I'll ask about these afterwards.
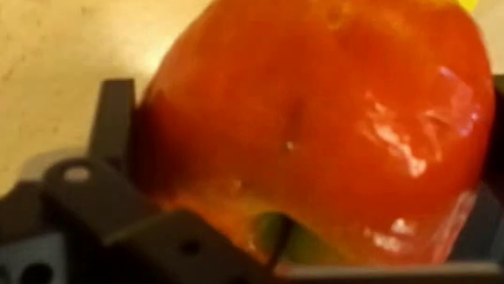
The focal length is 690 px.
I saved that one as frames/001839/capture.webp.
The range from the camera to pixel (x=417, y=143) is 0.13m.
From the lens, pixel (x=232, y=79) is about 0.13m away.
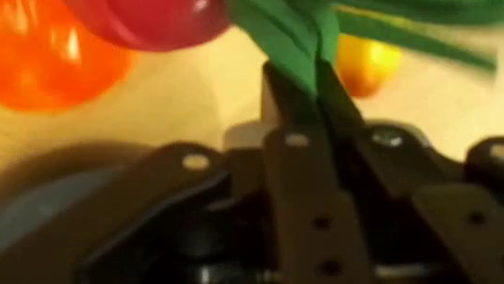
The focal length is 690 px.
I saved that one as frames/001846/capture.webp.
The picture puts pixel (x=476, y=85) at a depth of 0.38m.
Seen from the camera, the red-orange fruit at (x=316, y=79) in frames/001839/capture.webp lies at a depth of 0.13m.
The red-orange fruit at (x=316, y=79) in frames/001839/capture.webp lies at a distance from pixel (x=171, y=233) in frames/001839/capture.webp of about 0.05m.
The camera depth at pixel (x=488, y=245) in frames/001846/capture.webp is 0.09m.
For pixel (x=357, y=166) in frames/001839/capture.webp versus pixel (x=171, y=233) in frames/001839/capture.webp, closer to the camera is pixel (x=171, y=233) in frames/001839/capture.webp.
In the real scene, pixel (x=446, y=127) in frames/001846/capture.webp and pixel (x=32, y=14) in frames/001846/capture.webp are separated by 0.24m, point to point.
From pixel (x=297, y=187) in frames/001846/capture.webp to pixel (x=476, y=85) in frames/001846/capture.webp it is 0.30m.
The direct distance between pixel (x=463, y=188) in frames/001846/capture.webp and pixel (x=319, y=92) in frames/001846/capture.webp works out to 0.05m.
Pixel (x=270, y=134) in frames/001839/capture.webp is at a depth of 0.13m.
